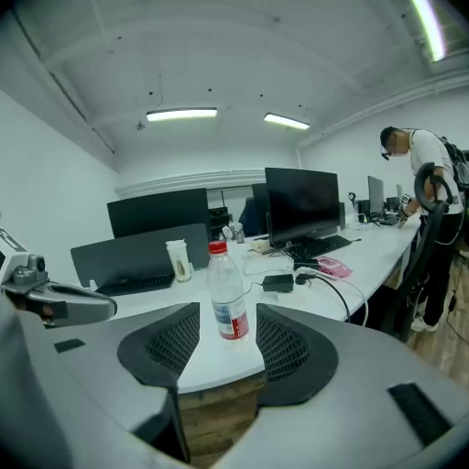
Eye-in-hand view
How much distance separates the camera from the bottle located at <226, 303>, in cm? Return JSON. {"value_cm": 22.4}
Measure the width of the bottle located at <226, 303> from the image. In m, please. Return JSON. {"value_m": 0.060}
